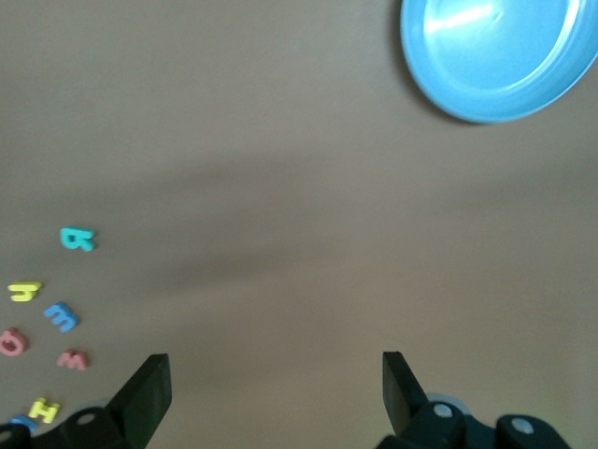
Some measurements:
Tell me the horizontal and vertical moves to align the end effector with the blue plate at x=492, y=61. Report lengths in cm. Roughly is fine.
Answer: That's 21 cm to the right and 20 cm up.
Measured only along the gripper's pointing direction, how far away from the fingertips is the blue plate at x=492, y=61 in cm? Roughly is fine.
Answer: The blue plate at x=492, y=61 is 22 cm ahead.
